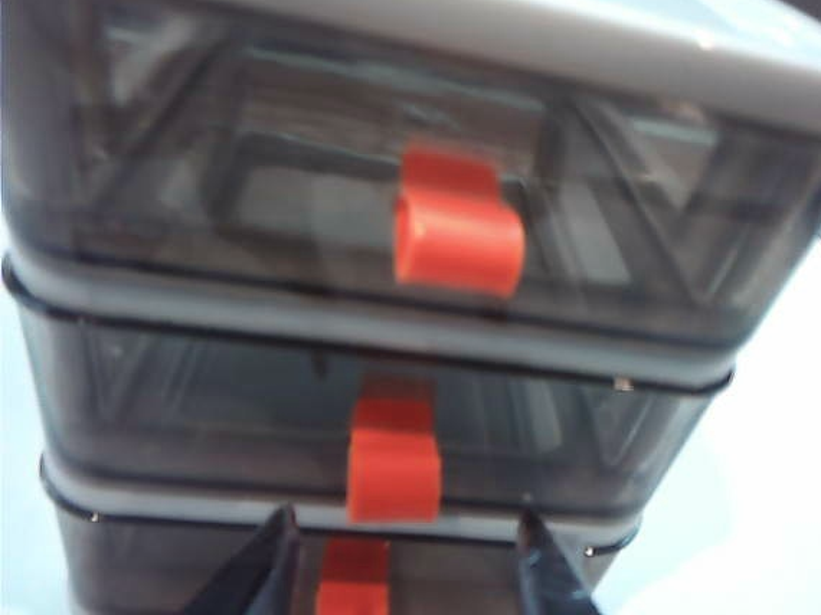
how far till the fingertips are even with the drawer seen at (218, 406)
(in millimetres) 30
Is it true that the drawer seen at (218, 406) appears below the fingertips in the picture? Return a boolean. false
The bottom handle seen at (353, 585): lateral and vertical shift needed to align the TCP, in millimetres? 18 to the left, 54 down
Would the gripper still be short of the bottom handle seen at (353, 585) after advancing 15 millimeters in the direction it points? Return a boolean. true
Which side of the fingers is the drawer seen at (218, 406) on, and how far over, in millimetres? 39 to the left
